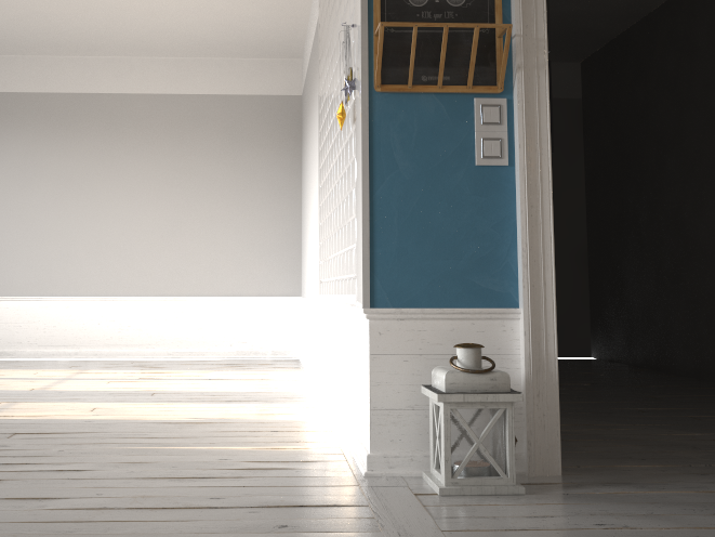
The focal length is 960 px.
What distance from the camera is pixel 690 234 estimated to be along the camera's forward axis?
24.5 ft

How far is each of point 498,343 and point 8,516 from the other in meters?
1.77

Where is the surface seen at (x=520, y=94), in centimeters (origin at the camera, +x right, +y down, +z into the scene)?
(61, -65, 358)

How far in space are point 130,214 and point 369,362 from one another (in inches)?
249

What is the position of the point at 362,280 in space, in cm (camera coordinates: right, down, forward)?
(2, 4, 355)

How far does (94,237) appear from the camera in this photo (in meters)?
9.35

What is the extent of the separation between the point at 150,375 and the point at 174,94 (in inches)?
126

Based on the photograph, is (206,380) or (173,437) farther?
(206,380)

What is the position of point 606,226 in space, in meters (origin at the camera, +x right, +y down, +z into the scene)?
(2.37, -0.41, 9.26)

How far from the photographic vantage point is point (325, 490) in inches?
129

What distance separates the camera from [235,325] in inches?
373

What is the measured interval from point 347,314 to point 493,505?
4.91 ft

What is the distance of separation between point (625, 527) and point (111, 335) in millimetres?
7242

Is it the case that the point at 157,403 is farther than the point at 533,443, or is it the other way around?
the point at 157,403

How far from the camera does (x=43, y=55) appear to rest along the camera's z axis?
9324 mm

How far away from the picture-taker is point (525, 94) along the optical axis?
11.8 feet

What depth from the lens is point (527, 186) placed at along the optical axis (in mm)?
3577

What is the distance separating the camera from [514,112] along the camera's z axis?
363 centimetres

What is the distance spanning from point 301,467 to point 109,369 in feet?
15.5

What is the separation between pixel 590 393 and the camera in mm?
6408

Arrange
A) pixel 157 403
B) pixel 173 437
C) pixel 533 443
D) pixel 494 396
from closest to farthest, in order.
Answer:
pixel 494 396 → pixel 533 443 → pixel 173 437 → pixel 157 403

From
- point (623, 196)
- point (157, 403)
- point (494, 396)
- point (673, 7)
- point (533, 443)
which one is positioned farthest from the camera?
point (623, 196)

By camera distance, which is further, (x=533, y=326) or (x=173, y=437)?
(x=173, y=437)
